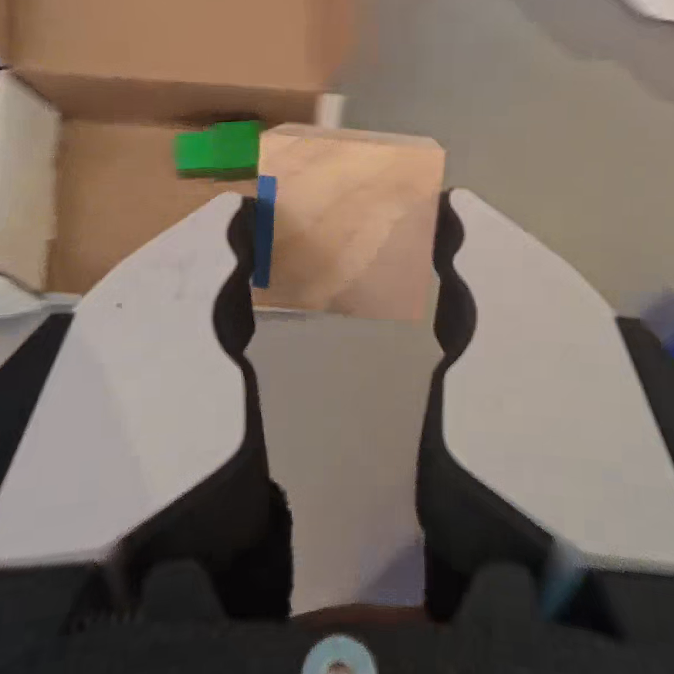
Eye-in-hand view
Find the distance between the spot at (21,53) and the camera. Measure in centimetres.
~27cm
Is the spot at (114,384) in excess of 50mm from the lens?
yes
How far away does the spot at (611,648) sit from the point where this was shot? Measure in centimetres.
~6cm
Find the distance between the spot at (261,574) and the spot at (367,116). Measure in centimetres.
~25cm
